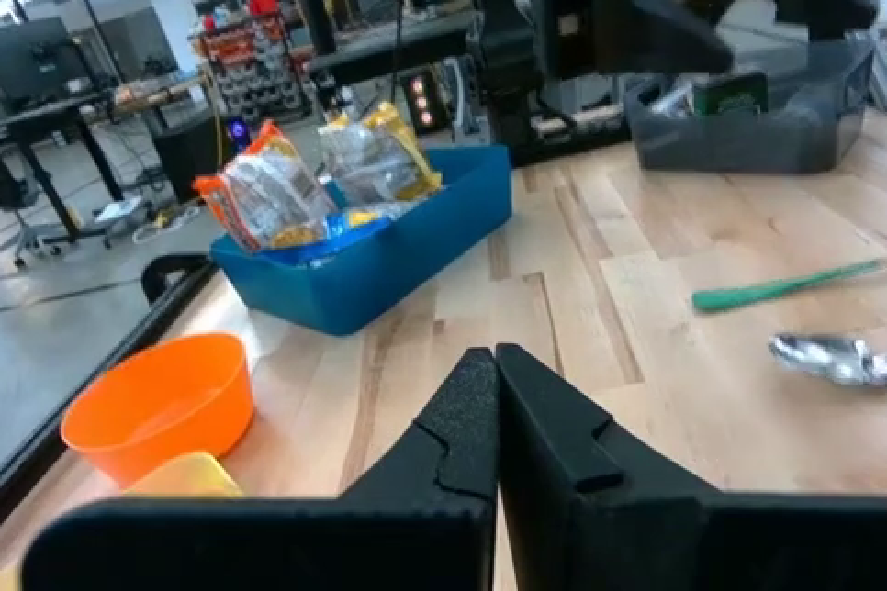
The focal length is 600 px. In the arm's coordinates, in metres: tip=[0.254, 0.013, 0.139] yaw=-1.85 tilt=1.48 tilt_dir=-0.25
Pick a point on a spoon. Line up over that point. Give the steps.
Spoon: at (836, 358)
Where the gripper would land: below the picture
Gap right in the picture ≈ 0.152 m
Gap up in the picture ≈ 0.151 m
Picture right, in the arm's axes = (cos(yaw), sin(yaw)) = (cos(-1.85), sin(-1.85)) = (-0.276, -0.961)
Picture up, in the arm's axes = (-sin(yaw), cos(yaw)) = (0.961, -0.276)
Move = gap right · picture right + gap up · picture up = 0.152 · (-0.276, -0.961) + 0.151 · (0.961, -0.276) = (0.103, -0.188) m
New position = tip + move = (0.254, 0.013) + (0.103, -0.188) = (0.357, -0.175) m
Length of the move = √(0.103² + (-0.188)²) = 0.214 m
Lined up before moving (within 0.02 m)? 0.214 ≥ 0.02, so no
